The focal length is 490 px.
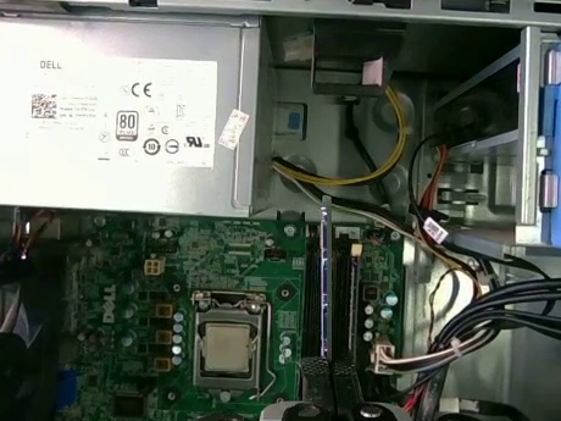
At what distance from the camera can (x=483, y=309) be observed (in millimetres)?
270

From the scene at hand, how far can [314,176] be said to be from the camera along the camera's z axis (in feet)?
1.035

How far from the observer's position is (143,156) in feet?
0.640

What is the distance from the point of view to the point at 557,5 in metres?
0.178

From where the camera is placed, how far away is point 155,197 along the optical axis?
7.71 inches

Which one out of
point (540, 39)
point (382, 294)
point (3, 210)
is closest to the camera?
point (540, 39)

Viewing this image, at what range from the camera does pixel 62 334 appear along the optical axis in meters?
0.342

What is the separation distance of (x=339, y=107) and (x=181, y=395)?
9.00 inches

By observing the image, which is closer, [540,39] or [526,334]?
[540,39]

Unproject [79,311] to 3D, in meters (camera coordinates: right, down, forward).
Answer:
(-0.138, 0.070, 0.342)

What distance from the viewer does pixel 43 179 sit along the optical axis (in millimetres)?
197

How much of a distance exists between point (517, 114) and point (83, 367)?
12.37 inches

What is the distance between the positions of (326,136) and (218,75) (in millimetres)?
160

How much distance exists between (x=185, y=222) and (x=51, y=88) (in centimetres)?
15.7

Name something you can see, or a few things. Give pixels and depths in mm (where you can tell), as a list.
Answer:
- ram (325,281)
- processor socket (227,349): 334 mm

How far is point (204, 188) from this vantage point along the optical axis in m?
0.194

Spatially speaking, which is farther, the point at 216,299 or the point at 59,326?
the point at 216,299

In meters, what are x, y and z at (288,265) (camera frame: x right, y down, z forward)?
(0.006, 0.038, 0.336)
